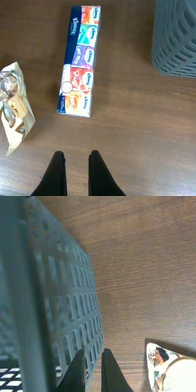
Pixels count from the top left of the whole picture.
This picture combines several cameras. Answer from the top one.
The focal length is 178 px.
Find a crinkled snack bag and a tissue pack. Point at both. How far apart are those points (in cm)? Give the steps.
Crinkled snack bag: pixel (12, 106), depth ≈ 40.5 cm
Tissue pack: pixel (81, 60), depth ≈ 41.0 cm
Offset across the image ≈ 19.1 cm
Depth offset = 41.0 − 40.5 = 0.5 cm
Straight-line distance = √(offset across the image² + depth offset²) = √(19.1² + 0.5²) = 19.1 cm
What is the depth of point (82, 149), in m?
0.437
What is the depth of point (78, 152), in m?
0.437
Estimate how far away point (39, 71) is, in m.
0.473
